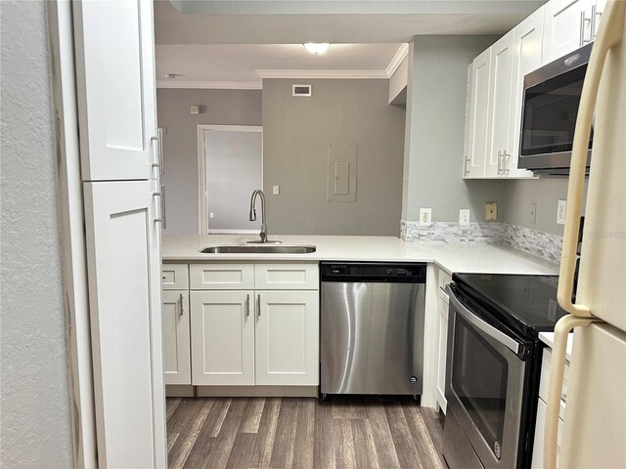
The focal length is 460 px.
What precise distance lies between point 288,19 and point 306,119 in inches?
105

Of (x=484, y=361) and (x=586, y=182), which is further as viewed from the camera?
(x=586, y=182)

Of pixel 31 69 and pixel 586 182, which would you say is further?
pixel 586 182

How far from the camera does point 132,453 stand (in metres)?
1.27

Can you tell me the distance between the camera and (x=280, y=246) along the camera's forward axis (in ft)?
9.92

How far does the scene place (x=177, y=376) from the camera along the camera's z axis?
2676 mm

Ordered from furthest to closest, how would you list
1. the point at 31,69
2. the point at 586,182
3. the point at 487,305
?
the point at 586,182, the point at 487,305, the point at 31,69

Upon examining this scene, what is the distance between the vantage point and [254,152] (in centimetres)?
945

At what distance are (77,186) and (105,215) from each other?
126 mm

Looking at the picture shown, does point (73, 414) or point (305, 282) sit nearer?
point (73, 414)

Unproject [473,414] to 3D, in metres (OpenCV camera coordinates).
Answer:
(0.61, 0.68, 1.74)

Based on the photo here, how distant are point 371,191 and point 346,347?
10.0 feet

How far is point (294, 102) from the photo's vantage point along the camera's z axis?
5262 millimetres

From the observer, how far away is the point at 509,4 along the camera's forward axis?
8.37 feet

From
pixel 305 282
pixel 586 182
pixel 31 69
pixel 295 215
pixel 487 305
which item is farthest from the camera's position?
pixel 295 215

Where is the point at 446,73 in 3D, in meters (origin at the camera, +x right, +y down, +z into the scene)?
(0.88, -1.05, 3.00)

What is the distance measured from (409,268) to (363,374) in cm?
68

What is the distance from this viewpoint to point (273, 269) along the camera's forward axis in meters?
2.59

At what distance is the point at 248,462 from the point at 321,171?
12.3 ft

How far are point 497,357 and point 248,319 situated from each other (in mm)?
1479

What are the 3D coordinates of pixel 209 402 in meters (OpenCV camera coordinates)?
(-0.61, 0.99, 2.72)

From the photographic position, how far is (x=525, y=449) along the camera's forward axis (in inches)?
54.4

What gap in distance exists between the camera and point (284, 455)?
2189 mm
